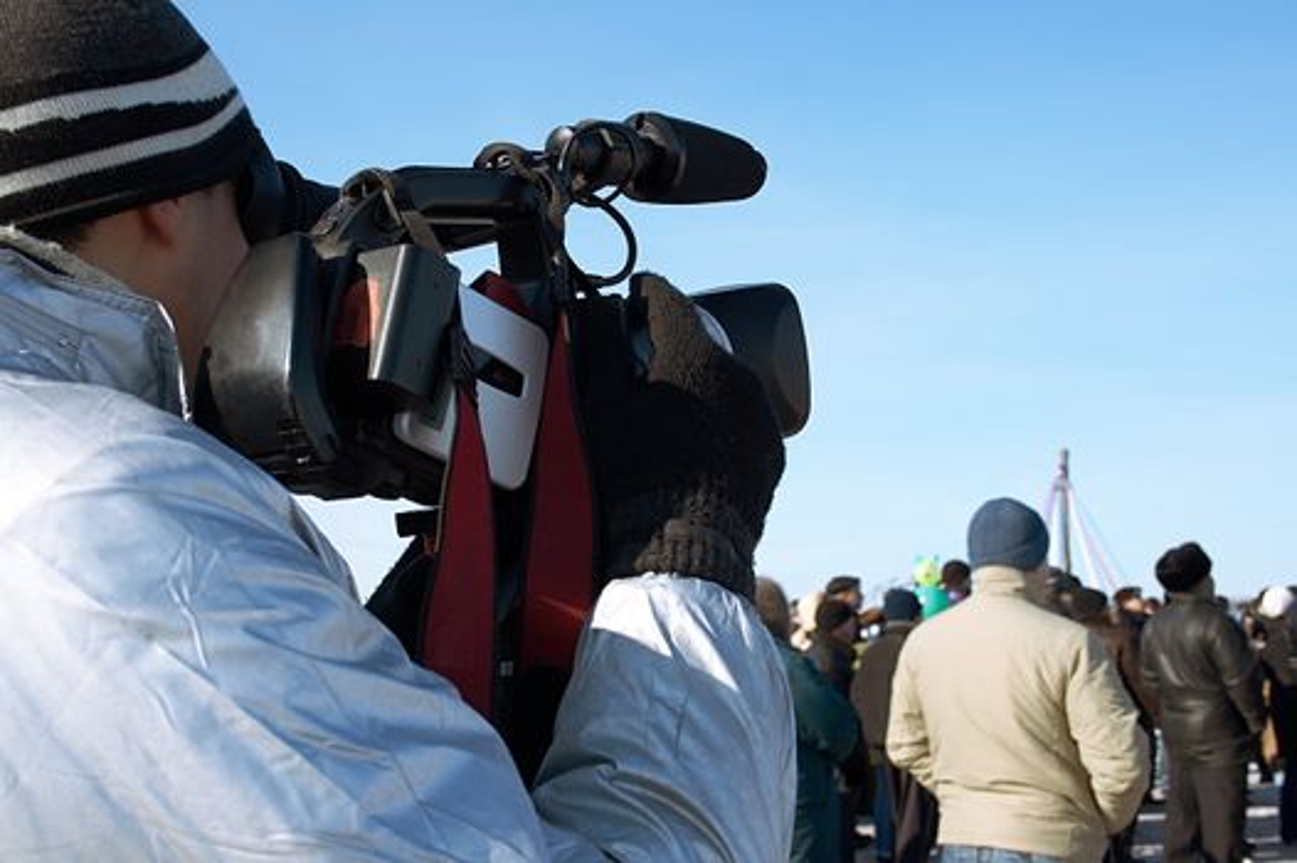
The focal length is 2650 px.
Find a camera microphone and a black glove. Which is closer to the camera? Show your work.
Camera microphone: at (659, 159), depth ≈ 194.6 cm
Black glove: at (674, 442), depth ≈ 171.1 cm
Depths: 171.1 < 194.6
Closer to the camera: black glove
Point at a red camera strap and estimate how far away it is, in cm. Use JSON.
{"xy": [464, 568], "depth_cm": 166.0}
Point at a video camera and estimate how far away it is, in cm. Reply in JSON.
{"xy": [417, 336], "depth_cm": 163.0}
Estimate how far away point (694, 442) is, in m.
1.709
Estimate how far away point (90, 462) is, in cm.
138.8
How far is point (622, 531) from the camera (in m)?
1.713
